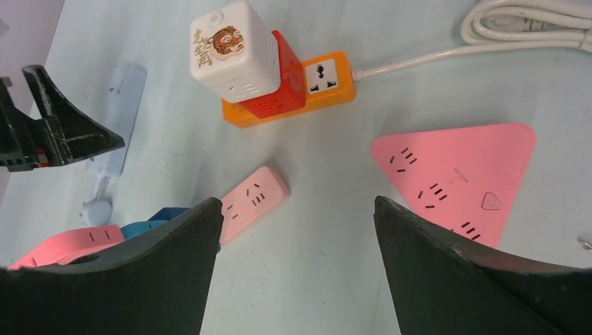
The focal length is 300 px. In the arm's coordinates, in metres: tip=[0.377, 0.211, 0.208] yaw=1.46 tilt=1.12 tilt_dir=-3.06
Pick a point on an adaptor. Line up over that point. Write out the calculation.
Adaptor: pixel (233, 43)
Going straight down, the gripper lands at: (362, 218)
Error right in the image ≈ -0.063 m
Error up in the image ≈ 0.123 m
Image right, in the arm's axes = (cos(yaw), sin(yaw)) = (cos(1.46), sin(1.46)) = (0.111, 0.994)
Image up, in the arm's axes = (-sin(yaw), cos(yaw)) = (-0.994, 0.111)
Move = error right × image right + error up × image up = -0.063 × (0.111, 0.994) + 0.123 × (-0.994, 0.111) = (-0.129, -0.049) m
New position = tip + move = (0.377, 0.211) + (-0.129, -0.049) = (0.248, 0.162) m
Distance to move = √((-0.129)² + (-0.049)²) = 0.138 m
Lined up to begin with (within 0.02 m)? 0.138 ≥ 0.02, so no
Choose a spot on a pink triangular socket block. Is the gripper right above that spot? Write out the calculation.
Pink triangular socket block: pixel (455, 169)
Going straight down, the gripper lands at: (362, 218)
Error right in the image ≈ 0.090 m
Error up in the image ≈ 0.040 m
Image right, in the arm's axes = (cos(yaw), sin(yaw)) = (cos(1.46), sin(1.46)) = (0.111, 0.994)
Image up, in the arm's axes = (-sin(yaw), cos(yaw)) = (-0.994, 0.111)
Move = error right × image right + error up × image up = 0.090 × (0.111, 0.994) + 0.040 × (-0.994, 0.111) = (-0.030, 0.094) m
New position = tip + move = (0.377, 0.211) + (-0.030, 0.094) = (0.347, 0.305) m
Distance to move = √((-0.030)² + 0.094²) = 0.099 m
Lined up (within 0.02 m)? 0.099 ≥ 0.02, so no
